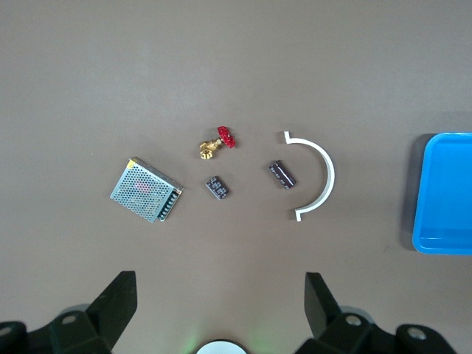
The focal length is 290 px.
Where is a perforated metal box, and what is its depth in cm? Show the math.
Location: (150, 193)
Edges: (122, 176), (172, 207)
Apparent size = sqrt((172 - 122)^2 + (207 - 176)^2) = 59 px
Physical size: about 12.6 cm
Distance from the camera = focal length * physical size / apparent size = 290 * 12.6 / 59 = 61.9 cm
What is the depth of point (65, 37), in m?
0.592
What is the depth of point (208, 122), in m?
0.616
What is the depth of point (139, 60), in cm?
59.6
